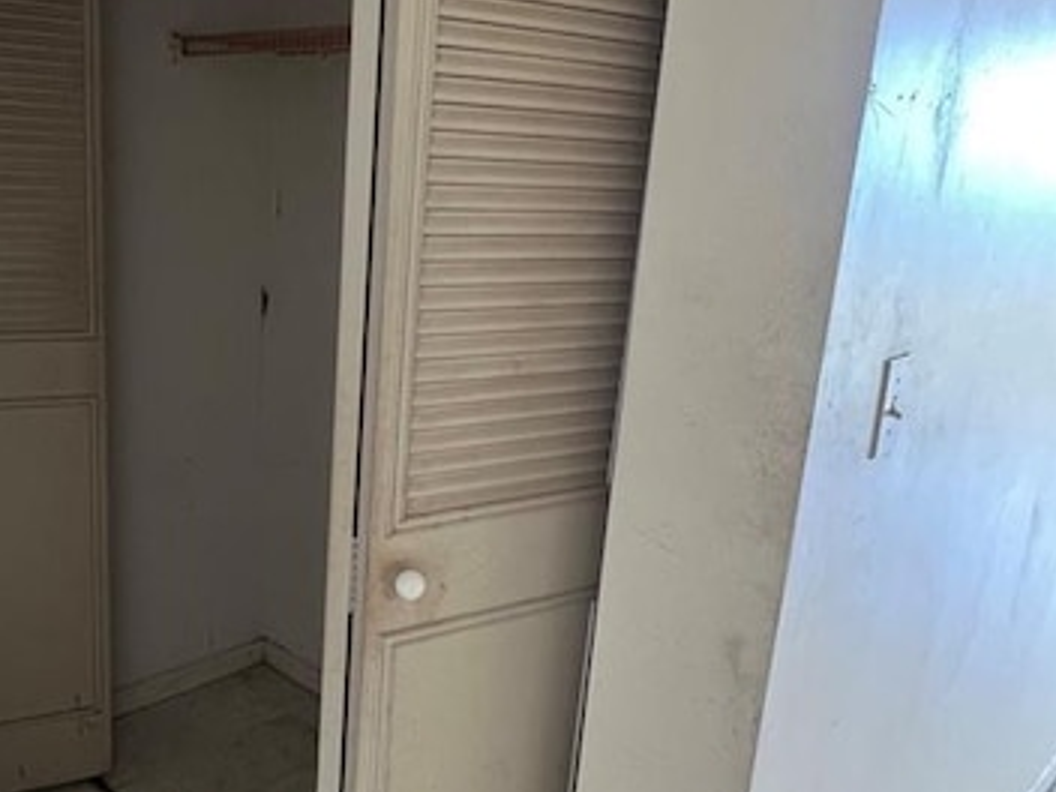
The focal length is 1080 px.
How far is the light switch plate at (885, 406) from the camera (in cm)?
123.8
